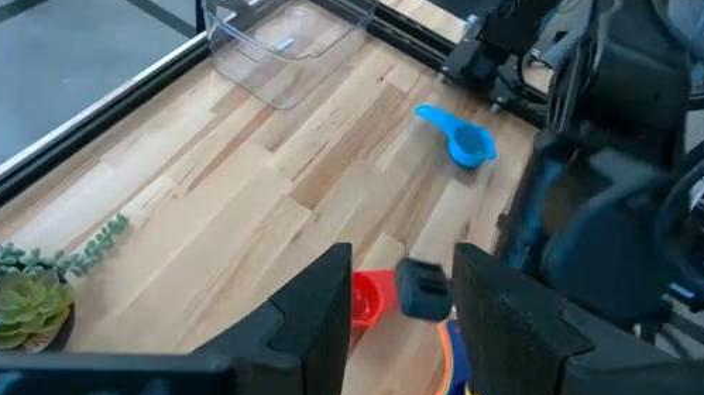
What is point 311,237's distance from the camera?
0.567m

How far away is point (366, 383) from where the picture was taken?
488 millimetres

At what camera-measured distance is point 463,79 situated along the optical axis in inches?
30.54

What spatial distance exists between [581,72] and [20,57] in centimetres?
198.2

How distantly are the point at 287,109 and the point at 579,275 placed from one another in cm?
52.1

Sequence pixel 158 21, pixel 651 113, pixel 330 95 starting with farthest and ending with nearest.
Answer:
1. pixel 158 21
2. pixel 330 95
3. pixel 651 113

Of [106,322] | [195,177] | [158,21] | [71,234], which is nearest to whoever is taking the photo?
[106,322]

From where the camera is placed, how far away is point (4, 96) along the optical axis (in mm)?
1559

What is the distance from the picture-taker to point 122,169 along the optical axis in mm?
559

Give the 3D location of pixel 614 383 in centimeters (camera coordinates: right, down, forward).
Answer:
(2.9, 2.0, 4.9)

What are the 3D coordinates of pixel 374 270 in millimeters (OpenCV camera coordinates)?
(28, 89, 561)

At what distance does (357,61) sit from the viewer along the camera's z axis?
76.7cm

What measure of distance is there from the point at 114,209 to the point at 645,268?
52.0 cm

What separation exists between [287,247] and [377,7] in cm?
51.1

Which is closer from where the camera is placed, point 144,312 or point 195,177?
point 144,312

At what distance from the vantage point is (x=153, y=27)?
1895 mm

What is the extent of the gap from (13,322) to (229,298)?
0.190 meters

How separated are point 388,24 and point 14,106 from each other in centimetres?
140.0

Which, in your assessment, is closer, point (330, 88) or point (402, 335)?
point (402, 335)

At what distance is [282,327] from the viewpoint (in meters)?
0.066

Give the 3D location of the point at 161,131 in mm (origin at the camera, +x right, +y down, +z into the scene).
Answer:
(-248, -86, 601)

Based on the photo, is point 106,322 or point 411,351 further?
point 411,351

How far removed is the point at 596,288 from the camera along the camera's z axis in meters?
0.227
